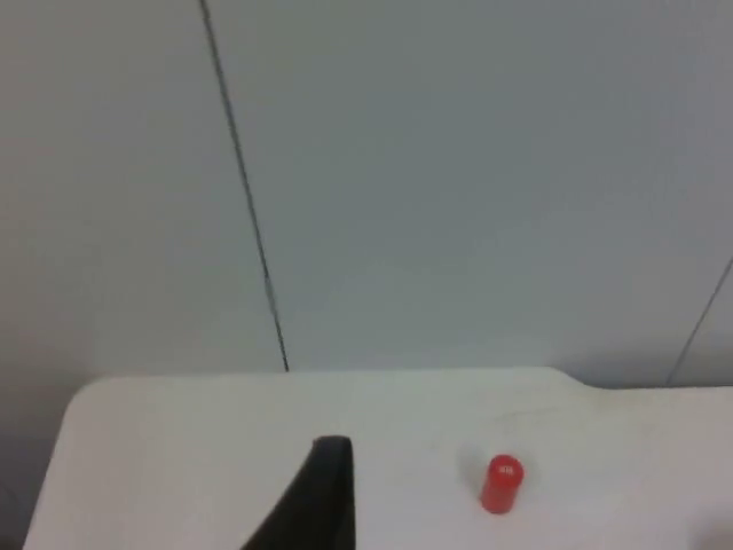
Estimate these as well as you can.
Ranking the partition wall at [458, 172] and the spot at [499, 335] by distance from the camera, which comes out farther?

The spot at [499, 335]

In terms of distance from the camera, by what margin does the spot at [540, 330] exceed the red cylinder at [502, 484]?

10.7 centimetres

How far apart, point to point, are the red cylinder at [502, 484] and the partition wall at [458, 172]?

25.4 centimetres

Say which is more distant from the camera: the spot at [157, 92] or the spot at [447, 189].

The spot at [447, 189]

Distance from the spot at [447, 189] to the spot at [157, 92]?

22.2 centimetres

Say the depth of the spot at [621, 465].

64.2 centimetres

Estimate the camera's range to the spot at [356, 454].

65.4 centimetres

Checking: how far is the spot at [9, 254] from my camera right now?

58.4 centimetres

